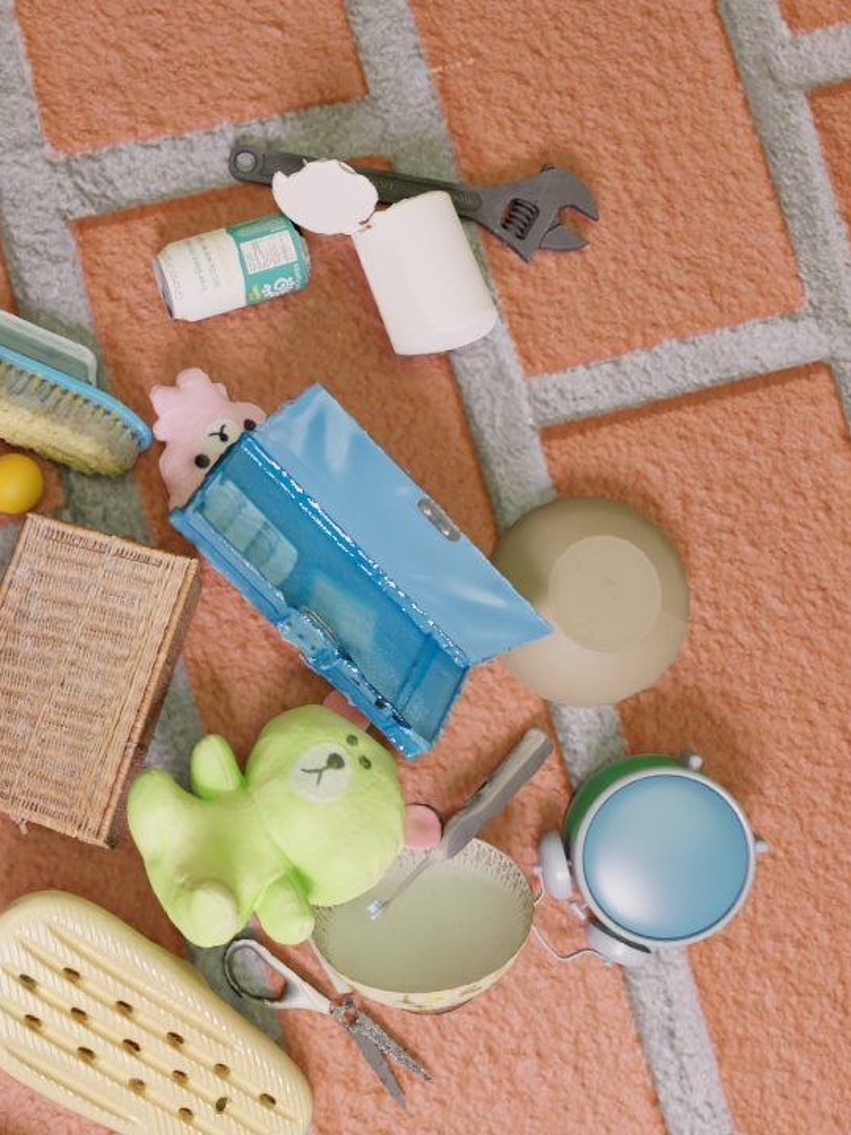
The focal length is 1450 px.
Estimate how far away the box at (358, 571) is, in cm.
92.4
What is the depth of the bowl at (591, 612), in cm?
101.3
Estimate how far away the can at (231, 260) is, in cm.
100.1
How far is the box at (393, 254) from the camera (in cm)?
98.5
